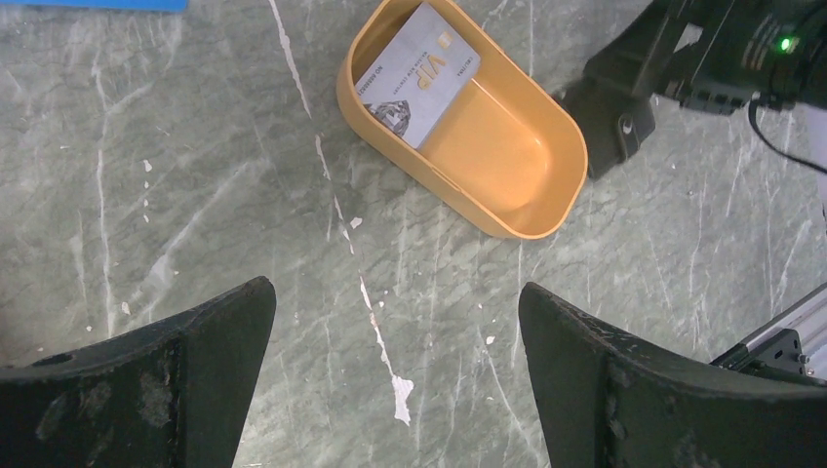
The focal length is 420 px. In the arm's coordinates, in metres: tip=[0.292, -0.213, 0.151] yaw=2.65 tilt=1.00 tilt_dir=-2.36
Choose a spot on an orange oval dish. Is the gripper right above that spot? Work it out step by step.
Orange oval dish: at (500, 160)
Spot straight below the gripper: (315, 271)
Error right in the image ~ 0.142 m
Error up in the image ~ 0.087 m
Image right, in the arm's axes = (cos(yaw), sin(yaw)) = (cos(2.65), sin(2.65)) = (-0.882, 0.472)
Image up, in the arm's axes = (-sin(yaw), cos(yaw)) = (-0.472, -0.882)
Move = error right * image right + error up * image up = 0.142 * (-0.882, 0.472) + 0.087 * (-0.472, -0.882) = (-0.166, -0.010) m
Target = tip + move = (0.292, -0.213) + (-0.166, -0.010) = (0.126, -0.223) m
Distance to move = sqrt((-0.166)**2 + (-0.010)**2) = 0.166 m
Lined up (within 0.02 m)? 0.166 >= 0.02, so no
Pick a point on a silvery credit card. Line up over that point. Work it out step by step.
Silvery credit card: at (423, 68)
Spot straight below the gripper: (315, 271)
Error right in the image ~ 0.059 m
Error up in the image ~ 0.133 m
Image right, in the arm's axes = (cos(yaw), sin(yaw)) = (cos(2.65), sin(2.65)) = (-0.882, 0.472)
Image up, in the arm's axes = (-sin(yaw), cos(yaw)) = (-0.472, -0.882)
Move = error right * image right + error up * image up = 0.059 * (-0.882, 0.472) + 0.133 * (-0.472, -0.882) = (-0.115, -0.089) m
Target = tip + move = (0.292, -0.213) + (-0.115, -0.089) = (0.177, -0.302) m
Distance to move = sqrt((-0.115)**2 + (-0.089)**2) = 0.145 m
Lined up already (within 0.02 m)? 0.145 >= 0.02, so no
